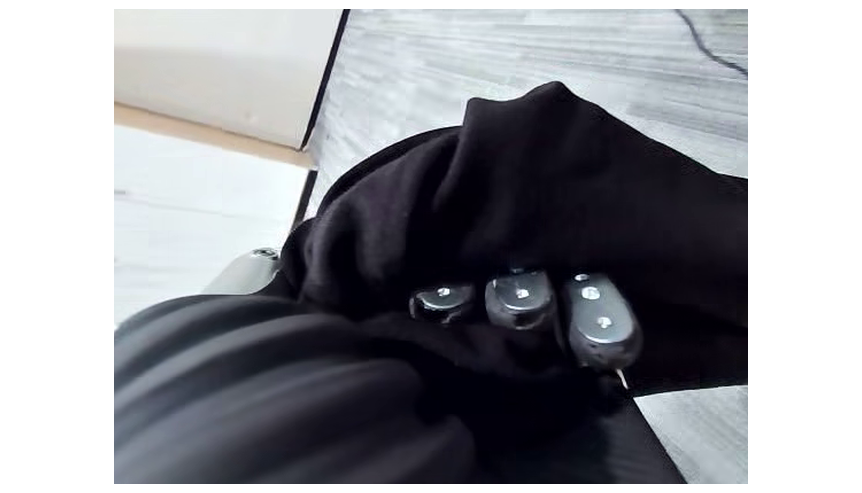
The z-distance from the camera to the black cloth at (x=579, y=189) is 8.5 cm.
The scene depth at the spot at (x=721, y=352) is 9.3 cm.
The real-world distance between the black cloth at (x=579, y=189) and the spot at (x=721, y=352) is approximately 5.9 cm.
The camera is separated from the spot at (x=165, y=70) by 196.0 cm.
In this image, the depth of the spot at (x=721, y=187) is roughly 8.7 cm.
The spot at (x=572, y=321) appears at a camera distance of 7.7 cm.
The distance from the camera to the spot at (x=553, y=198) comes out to 8.5 cm.
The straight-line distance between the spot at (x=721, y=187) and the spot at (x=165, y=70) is 264.3 cm.
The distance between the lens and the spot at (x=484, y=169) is 8.2 cm.
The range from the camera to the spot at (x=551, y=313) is 7.8 cm.
